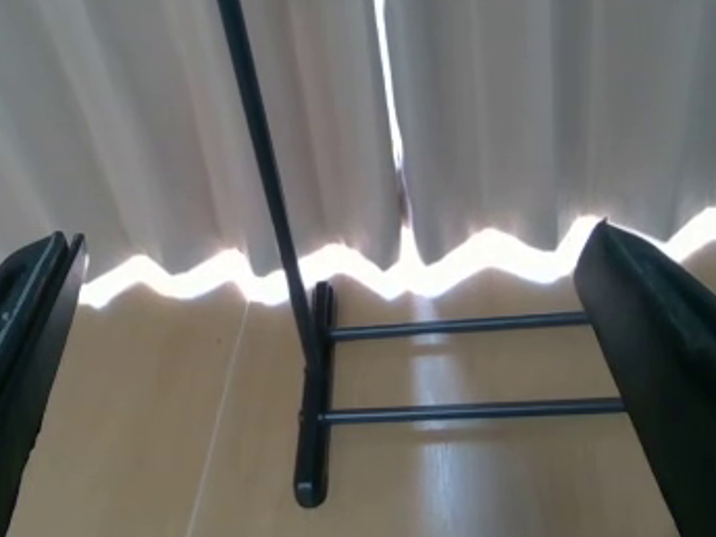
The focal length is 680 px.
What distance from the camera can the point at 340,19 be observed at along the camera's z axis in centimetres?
94.8

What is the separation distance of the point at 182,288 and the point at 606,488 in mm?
785

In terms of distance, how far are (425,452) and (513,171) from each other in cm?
45.3

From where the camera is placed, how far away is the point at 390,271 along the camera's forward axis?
121.6cm

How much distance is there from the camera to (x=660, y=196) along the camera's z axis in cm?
110.8

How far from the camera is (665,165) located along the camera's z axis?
1.070m

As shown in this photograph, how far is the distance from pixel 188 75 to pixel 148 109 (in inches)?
3.75

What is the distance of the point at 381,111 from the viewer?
1036 millimetres

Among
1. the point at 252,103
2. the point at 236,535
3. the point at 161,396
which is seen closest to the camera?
the point at 252,103

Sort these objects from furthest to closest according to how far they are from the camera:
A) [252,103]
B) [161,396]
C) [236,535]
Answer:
1. [161,396]
2. [236,535]
3. [252,103]

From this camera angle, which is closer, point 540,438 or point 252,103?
point 252,103

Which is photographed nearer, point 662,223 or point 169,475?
point 169,475

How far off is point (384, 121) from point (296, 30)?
185 mm

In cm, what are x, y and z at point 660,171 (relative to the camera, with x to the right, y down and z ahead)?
(44.4, -14.4, 107.7)

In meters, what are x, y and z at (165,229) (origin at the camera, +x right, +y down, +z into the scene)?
(-0.352, -0.072, 1.223)

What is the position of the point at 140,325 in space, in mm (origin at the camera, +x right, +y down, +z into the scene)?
(-399, 103, 1222)

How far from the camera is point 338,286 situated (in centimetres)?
122.3

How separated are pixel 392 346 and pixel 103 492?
0.491 m

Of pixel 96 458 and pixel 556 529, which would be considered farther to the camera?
pixel 96 458

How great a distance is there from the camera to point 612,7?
935mm

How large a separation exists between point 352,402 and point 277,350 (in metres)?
0.171

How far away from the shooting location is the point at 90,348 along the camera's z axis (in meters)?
1.195

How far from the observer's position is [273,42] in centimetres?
98.9
